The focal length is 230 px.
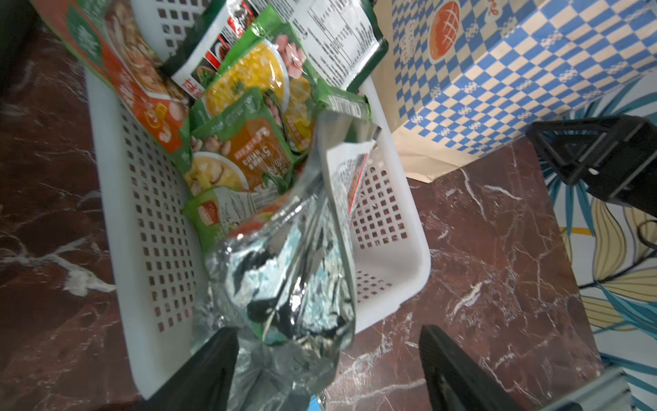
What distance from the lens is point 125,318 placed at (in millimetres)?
145

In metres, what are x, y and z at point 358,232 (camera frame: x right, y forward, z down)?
(0.043, 0.325, 0.037)

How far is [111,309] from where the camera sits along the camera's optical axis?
221mm

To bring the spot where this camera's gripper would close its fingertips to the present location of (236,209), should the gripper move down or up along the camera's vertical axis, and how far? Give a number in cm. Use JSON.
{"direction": "up", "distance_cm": 4.6}

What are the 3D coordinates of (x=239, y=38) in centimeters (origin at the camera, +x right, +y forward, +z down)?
(-10.0, 26.2, -17.7)

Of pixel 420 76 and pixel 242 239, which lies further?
pixel 420 76

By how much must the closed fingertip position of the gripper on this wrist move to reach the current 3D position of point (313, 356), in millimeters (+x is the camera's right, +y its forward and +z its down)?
(-6, 4, 11)

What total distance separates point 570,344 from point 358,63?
664 mm

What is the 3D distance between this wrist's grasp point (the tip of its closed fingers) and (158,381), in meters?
0.128

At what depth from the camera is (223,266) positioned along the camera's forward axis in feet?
0.298

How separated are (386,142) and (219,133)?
0.612 ft

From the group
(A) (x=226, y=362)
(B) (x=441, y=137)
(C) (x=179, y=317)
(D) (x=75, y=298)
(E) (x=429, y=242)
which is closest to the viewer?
(A) (x=226, y=362)

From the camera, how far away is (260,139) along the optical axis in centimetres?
23.1

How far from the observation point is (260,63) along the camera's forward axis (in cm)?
24.0

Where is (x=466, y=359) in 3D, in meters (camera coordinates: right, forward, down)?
(0.044, 0.073, 0.046)

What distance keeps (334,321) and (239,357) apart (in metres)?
0.052

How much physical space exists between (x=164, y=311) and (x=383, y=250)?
22.6 centimetres

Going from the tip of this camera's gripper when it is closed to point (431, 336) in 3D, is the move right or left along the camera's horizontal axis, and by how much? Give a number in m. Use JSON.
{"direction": "right", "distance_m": 0.038}

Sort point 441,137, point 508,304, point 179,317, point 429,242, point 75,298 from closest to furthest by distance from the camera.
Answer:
point 179,317 → point 75,298 → point 441,137 → point 429,242 → point 508,304

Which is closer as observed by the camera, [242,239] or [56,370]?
[242,239]

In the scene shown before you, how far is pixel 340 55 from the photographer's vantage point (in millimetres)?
254

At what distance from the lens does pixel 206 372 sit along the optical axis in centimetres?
7.1

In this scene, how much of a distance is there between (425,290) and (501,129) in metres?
0.239

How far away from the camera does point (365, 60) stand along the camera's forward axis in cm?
27.0

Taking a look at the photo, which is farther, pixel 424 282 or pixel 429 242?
pixel 429 242

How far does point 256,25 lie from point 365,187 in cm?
20.6

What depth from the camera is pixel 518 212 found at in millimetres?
520
